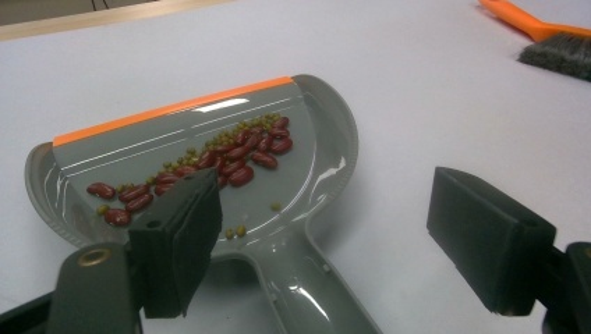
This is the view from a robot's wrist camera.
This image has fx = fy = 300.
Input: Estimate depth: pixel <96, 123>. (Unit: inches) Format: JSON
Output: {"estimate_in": 8.4}
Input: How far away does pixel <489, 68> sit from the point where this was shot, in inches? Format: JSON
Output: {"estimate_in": 11.4}
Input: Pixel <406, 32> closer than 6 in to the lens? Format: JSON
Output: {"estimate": false}
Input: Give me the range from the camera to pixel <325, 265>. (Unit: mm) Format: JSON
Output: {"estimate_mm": 144}
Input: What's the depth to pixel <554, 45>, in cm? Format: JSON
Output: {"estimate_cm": 29.8}
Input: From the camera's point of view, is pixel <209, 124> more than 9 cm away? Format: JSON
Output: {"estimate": true}
